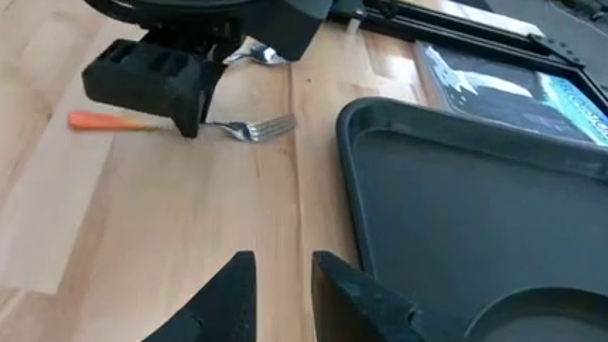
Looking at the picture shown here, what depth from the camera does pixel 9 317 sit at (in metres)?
0.204

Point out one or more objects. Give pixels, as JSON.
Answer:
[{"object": "spoon", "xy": [249, 58]}]

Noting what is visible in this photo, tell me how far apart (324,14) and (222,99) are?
140 millimetres

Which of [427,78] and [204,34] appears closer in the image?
[204,34]

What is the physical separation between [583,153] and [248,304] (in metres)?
0.495

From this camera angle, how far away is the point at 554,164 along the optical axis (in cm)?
48.0

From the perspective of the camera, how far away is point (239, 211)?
11.97 inches

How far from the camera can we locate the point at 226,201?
1.005 ft

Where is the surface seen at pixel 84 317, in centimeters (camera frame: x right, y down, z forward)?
(-11.2, 7.4, 21.8)

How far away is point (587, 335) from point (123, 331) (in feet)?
0.955

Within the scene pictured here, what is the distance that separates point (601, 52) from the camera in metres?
3.614

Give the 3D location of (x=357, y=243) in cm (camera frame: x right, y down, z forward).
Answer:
(3.3, 4.7, 29.9)

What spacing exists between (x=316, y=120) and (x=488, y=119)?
7.89 inches

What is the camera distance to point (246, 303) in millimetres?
77

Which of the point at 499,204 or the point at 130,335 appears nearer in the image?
the point at 130,335

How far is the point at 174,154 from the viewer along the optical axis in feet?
1.055

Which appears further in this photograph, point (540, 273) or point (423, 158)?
point (423, 158)

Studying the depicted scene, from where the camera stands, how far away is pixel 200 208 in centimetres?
29.5
